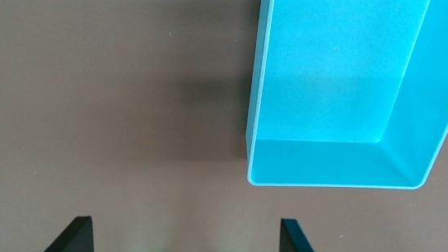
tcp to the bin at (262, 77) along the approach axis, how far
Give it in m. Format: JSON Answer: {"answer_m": 0.206}
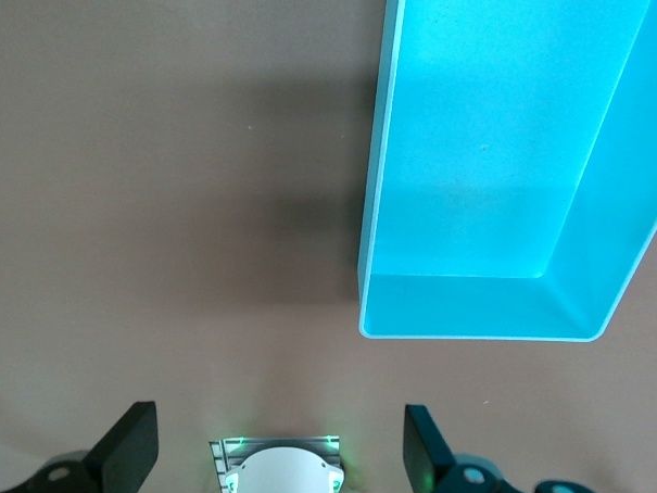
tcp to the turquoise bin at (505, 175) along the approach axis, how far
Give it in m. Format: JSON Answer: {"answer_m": 0.274}
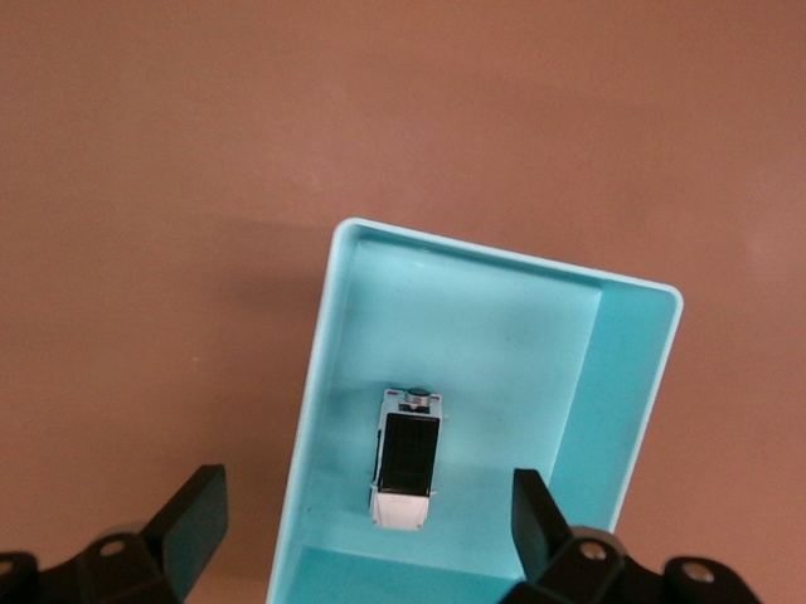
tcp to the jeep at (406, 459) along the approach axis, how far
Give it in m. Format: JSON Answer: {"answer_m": 0.220}
